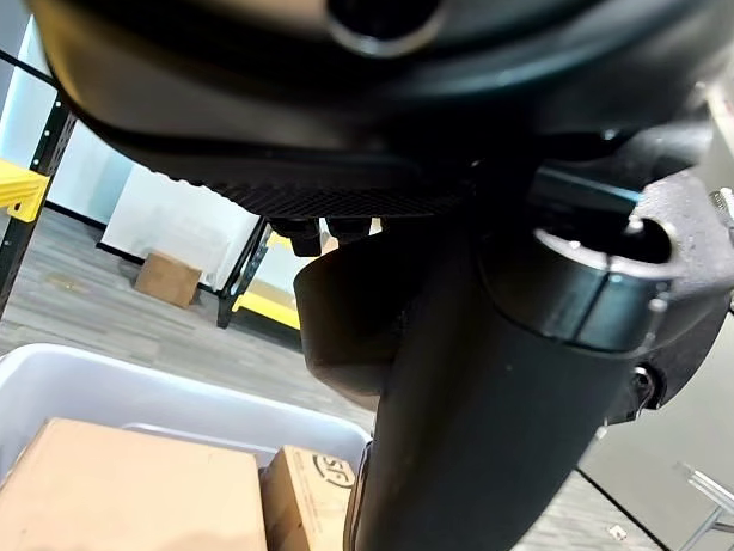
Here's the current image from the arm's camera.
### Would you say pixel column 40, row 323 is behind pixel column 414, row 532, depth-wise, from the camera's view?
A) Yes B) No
A)

